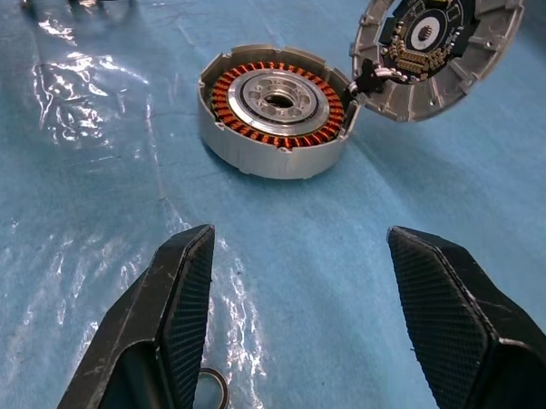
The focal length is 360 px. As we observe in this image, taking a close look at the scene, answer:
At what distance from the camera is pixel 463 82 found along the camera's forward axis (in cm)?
17.0

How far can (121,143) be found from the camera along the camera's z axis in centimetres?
20.0

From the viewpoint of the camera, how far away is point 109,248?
0.164 metres

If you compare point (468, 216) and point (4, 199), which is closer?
point (4, 199)

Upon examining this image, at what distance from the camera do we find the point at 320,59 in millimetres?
225

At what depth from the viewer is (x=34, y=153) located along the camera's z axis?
0.186 meters

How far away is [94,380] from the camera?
0.180ft

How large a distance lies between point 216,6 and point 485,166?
251 mm

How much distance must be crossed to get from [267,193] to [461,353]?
5.47 inches

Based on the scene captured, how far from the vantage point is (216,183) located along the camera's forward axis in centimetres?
19.5

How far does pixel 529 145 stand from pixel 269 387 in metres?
0.252

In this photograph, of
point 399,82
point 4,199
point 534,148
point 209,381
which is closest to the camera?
point 209,381

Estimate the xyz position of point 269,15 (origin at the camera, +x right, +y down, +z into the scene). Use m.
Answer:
(-0.003, -0.167, 0.312)

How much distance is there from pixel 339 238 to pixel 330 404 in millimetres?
78

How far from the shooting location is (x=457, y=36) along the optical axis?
17.1 centimetres

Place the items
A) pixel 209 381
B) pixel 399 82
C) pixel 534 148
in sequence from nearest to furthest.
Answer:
pixel 209 381
pixel 399 82
pixel 534 148

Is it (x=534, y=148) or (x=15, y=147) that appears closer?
(x=15, y=147)

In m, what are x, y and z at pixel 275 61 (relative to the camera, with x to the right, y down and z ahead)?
(0.001, -0.091, 0.226)

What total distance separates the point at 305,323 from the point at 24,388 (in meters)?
0.111

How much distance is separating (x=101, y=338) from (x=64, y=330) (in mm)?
99

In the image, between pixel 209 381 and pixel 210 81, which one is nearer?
pixel 209 381

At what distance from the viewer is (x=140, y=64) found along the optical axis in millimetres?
243

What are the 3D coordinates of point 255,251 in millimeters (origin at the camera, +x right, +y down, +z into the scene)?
(-9, 23, 175)
